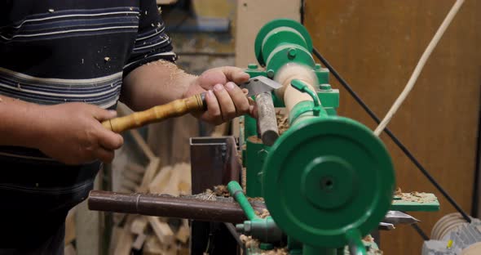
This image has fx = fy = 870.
So how far away from us is the metal bar at <168, 207> in this picture?
[A] 142.5 cm [B] 99.7 cm
A

So how far away from us is the point at <271, 184> in this picture?
[A] 62.9 cm [B] 113.8 cm
B

So how far away from us is the point at <321, 123> in this picture?
[A] 198.2 cm [B] 62.5 cm [C] 111.3 cm
C

So how far away from us is the point at <275, 181> in this picture?
[A] 64.7 cm [B] 36.8 cm [C] 113.7 cm [D] 199.6 cm
C

So how far away from us is the point at <45, 41> in this picture?
[A] 44.2 cm [B] 148.6 cm [C] 81.1 cm
B

